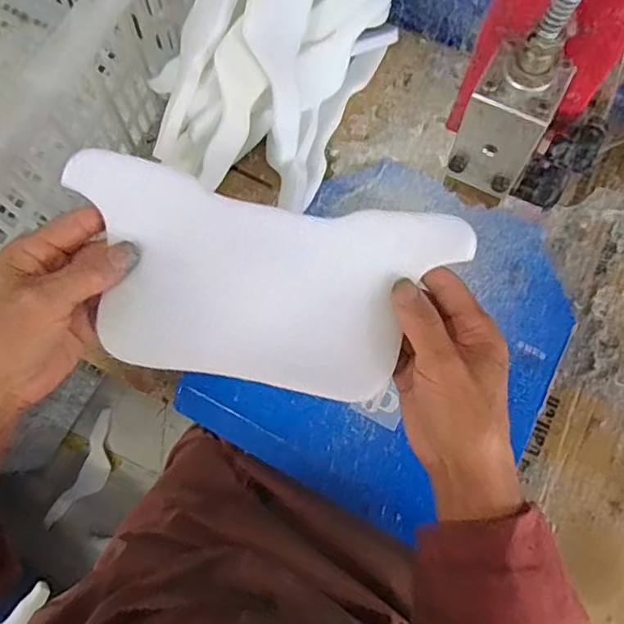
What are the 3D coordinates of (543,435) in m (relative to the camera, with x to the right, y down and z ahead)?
(0.205, 0.109, 0.496)

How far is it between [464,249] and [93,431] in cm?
93.6

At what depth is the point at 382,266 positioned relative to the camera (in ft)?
1.179

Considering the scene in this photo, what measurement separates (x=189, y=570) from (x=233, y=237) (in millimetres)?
314

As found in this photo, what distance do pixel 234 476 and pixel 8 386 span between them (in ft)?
1.017

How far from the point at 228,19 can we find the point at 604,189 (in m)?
0.405

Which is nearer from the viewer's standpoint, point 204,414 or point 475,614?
point 475,614

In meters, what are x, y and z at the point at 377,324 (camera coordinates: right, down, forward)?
(0.042, 0.008, 0.353)

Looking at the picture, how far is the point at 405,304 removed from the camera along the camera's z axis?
354mm

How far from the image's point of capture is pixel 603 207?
0.568 meters

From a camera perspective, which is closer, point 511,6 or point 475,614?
point 511,6

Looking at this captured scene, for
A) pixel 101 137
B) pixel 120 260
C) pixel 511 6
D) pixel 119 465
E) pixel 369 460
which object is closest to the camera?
pixel 511 6

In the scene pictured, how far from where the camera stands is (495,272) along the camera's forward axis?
21.19 inches

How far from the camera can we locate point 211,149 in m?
0.514

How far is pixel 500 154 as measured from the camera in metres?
0.263

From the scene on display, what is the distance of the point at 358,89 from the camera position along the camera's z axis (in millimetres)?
602

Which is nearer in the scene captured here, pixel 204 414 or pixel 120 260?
pixel 120 260

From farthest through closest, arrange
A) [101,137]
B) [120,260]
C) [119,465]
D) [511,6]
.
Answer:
[119,465], [101,137], [120,260], [511,6]

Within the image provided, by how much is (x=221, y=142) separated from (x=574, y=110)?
0.333m

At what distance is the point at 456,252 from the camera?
1.177ft

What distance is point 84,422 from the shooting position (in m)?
1.114

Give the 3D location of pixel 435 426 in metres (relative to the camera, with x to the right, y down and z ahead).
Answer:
(0.073, 0.067, 0.329)

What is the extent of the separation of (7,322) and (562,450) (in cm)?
44.6
